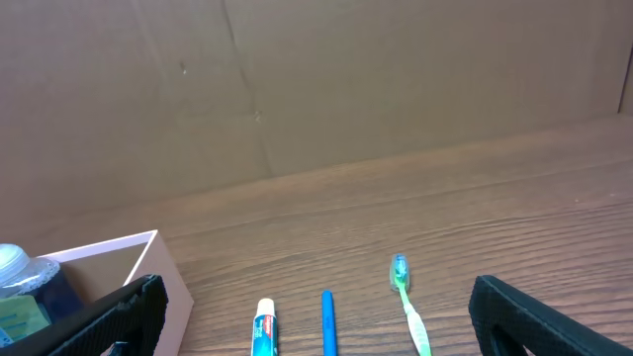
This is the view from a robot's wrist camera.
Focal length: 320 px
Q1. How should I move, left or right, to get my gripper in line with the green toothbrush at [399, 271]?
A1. Right

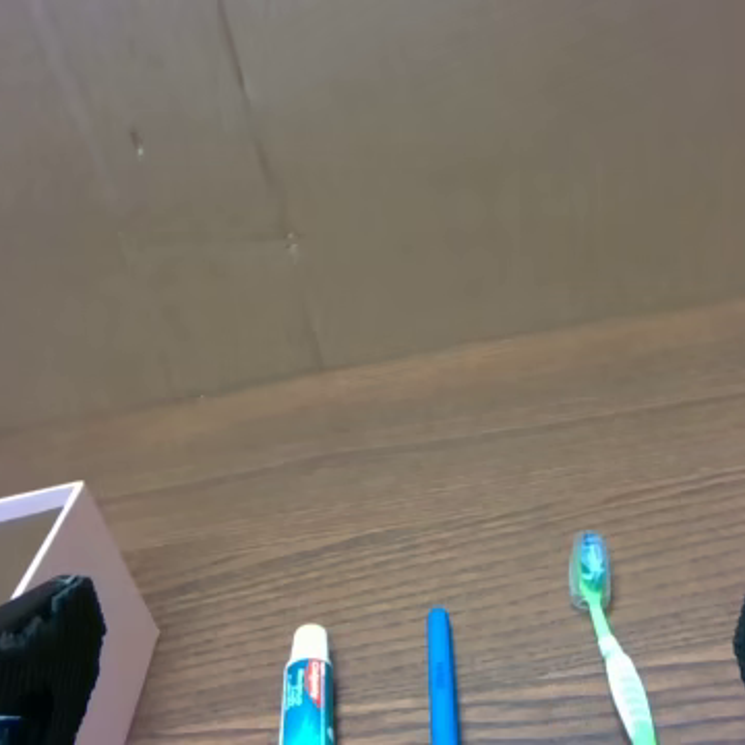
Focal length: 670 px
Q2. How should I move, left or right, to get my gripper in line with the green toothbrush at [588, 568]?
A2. Right

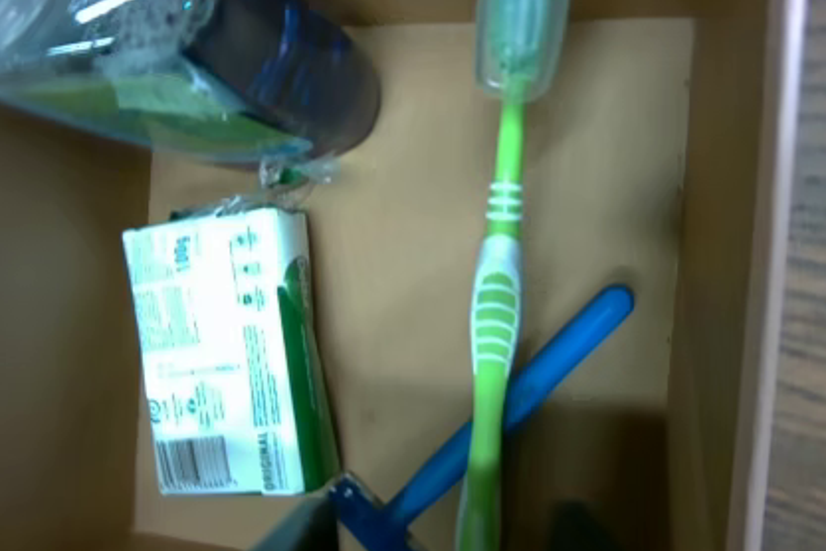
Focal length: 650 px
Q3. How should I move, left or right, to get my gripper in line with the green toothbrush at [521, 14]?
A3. Right

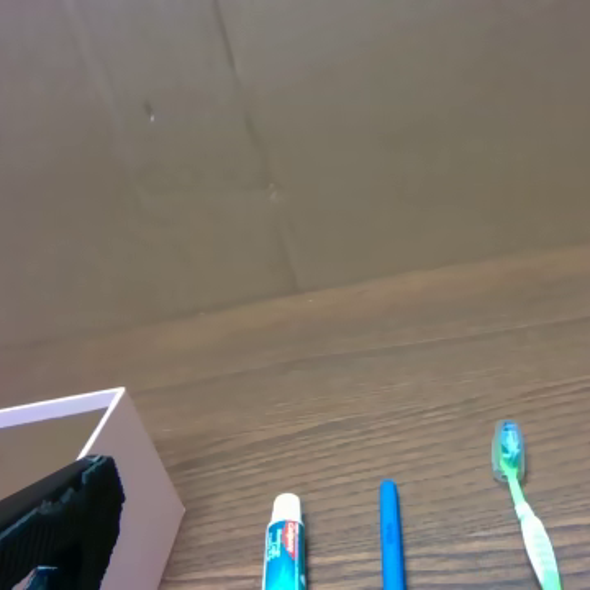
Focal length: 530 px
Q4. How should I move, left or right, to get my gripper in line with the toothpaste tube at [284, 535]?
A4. Left

